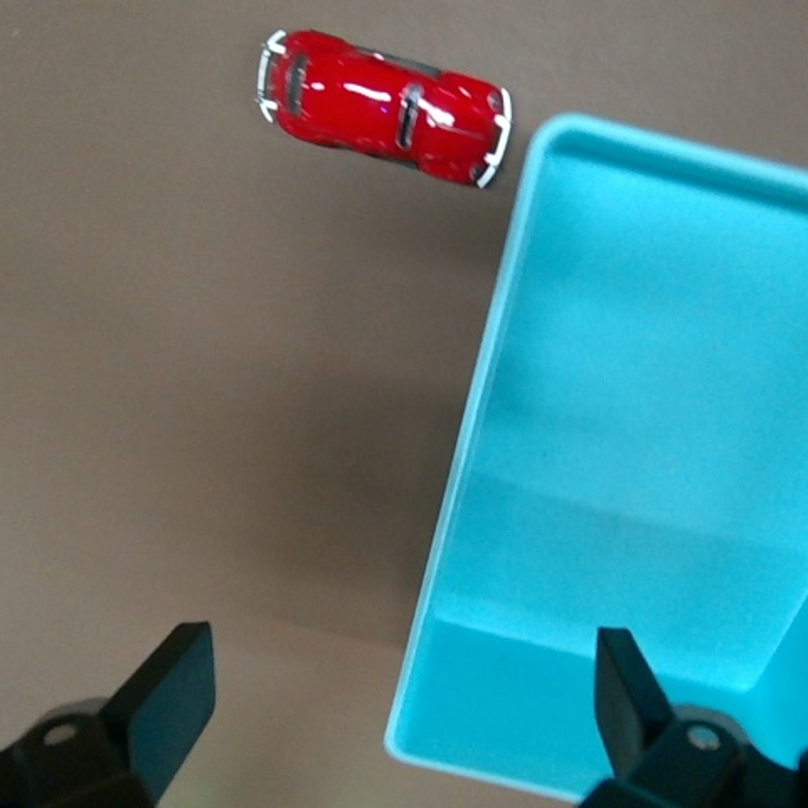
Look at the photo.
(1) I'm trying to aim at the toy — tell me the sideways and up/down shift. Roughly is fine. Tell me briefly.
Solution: The move is 2 cm to the left and 17 cm up.
